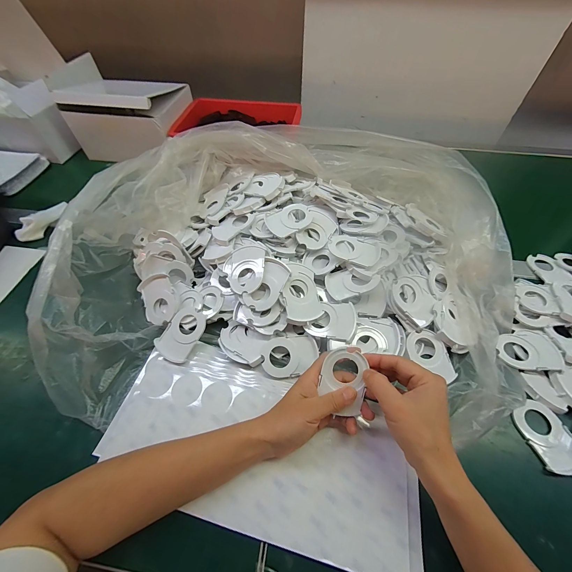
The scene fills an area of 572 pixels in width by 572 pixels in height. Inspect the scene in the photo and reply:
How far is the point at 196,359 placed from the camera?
1.273ft

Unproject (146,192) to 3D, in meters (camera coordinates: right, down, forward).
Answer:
(-0.229, -0.154, 0.441)

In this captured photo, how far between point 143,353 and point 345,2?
43.54 inches

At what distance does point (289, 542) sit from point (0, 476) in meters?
0.34

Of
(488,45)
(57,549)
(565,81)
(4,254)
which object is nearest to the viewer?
(57,549)

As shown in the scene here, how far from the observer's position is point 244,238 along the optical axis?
0.45m

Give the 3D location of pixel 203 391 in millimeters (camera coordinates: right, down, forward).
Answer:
(-110, 141, 359)

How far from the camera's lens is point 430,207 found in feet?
1.60

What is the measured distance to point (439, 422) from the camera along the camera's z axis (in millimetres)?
257

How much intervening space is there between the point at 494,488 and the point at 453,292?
0.793 ft

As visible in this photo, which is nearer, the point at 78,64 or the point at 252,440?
the point at 252,440

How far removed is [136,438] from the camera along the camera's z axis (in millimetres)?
326

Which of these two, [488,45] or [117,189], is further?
[488,45]

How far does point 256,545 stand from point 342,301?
295 millimetres

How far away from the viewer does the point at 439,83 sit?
3.032 ft

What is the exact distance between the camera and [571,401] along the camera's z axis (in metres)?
0.34

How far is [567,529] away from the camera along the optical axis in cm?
28.5

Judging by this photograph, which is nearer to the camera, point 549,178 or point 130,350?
point 130,350

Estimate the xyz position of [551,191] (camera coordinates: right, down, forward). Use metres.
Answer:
(0.862, -0.308, 0.873)

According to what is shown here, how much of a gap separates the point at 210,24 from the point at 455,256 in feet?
7.53

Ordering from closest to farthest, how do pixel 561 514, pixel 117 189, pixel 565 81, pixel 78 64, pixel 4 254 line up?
pixel 561 514, pixel 117 189, pixel 4 254, pixel 78 64, pixel 565 81

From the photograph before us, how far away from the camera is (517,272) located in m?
0.49

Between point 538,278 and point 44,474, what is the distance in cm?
76.8
